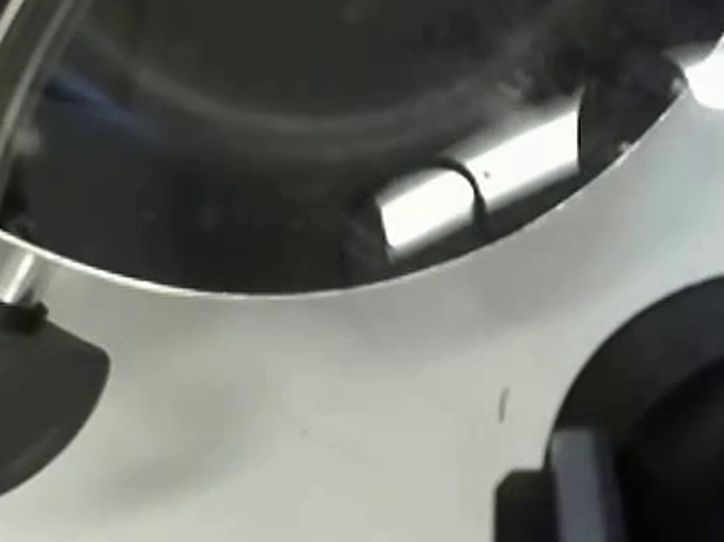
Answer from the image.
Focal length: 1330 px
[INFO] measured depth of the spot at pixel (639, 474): 15 cm.
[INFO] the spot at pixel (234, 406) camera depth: 44 cm.
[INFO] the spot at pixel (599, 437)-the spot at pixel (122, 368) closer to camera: The spot at pixel (599, 437).
